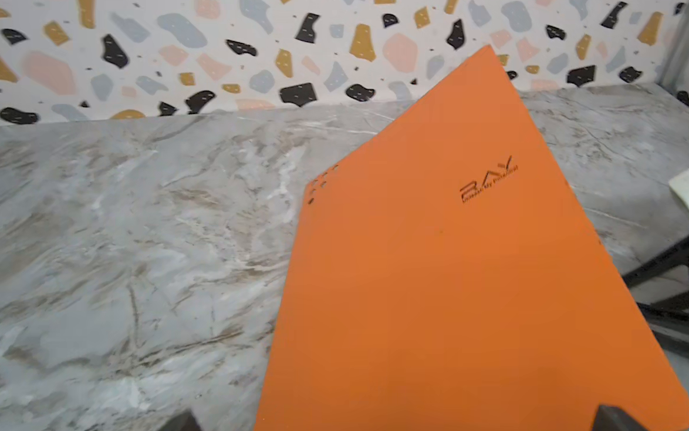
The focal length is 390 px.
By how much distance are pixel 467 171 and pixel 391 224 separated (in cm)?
6.7

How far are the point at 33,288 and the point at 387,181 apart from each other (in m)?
0.34

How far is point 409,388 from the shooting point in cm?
19.6

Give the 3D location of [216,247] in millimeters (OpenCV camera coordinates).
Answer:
(-125, 30, 418)

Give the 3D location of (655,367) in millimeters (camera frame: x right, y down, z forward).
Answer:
(103, 47, 116)

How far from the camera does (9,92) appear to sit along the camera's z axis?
62.5 cm

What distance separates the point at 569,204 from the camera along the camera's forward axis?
172mm

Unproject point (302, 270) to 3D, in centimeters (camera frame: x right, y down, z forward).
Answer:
(-3.3, 4.5, 34.6)

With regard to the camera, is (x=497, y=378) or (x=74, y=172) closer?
(x=497, y=378)

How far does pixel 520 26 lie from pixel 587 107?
16.3cm

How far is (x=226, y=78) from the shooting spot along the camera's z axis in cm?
63.3

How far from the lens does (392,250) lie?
265 mm

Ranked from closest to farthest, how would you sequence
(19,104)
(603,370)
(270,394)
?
(603,370) < (270,394) < (19,104)

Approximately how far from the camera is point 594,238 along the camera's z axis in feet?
0.51

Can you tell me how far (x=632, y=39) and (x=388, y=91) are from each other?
0.44m

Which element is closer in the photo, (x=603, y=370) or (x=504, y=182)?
(x=603, y=370)

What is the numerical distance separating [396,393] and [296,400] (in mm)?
87

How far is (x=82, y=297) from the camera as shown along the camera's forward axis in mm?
386

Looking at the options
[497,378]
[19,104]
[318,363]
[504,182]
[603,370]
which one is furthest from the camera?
[19,104]

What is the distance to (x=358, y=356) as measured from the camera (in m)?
0.24

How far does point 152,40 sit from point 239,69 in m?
0.12

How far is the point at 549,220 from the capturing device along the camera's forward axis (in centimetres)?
17.7

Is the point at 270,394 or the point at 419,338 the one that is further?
the point at 270,394
